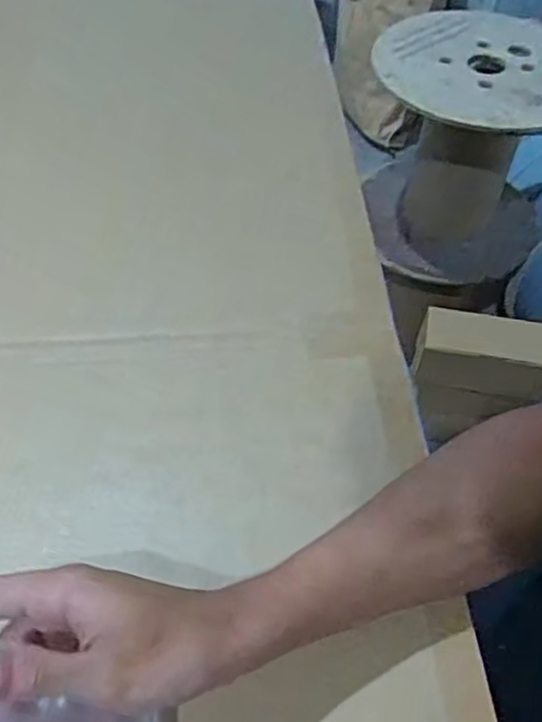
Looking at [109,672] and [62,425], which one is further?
[62,425]

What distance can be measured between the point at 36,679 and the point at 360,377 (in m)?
0.31

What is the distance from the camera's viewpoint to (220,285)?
0.55 m

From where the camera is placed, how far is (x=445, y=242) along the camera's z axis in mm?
1223

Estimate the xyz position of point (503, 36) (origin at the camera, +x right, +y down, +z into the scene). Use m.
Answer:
(0.363, -0.502, 1.152)

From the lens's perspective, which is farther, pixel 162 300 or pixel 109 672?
pixel 162 300

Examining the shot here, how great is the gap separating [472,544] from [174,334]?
26.8 cm

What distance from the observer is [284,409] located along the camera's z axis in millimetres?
485

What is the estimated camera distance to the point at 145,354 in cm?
51.3

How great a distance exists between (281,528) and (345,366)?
141 millimetres

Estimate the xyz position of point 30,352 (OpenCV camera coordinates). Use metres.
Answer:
(-0.179, -0.005, 0.512)

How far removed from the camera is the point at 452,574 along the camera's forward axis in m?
0.37

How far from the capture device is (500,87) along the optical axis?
1.06 metres

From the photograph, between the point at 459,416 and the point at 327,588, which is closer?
the point at 327,588

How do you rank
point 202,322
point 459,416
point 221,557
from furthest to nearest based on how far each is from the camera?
point 459,416 > point 202,322 > point 221,557

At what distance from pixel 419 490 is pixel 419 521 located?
2.3 centimetres

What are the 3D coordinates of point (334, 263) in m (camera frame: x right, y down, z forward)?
(0.050, -0.075, 0.559)

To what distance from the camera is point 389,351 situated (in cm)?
52.1

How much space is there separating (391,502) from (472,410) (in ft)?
2.78

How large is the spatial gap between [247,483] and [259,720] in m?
0.14

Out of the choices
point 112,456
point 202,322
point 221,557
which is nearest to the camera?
point 221,557

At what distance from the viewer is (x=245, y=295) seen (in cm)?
54.1

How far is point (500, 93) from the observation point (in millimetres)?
1046
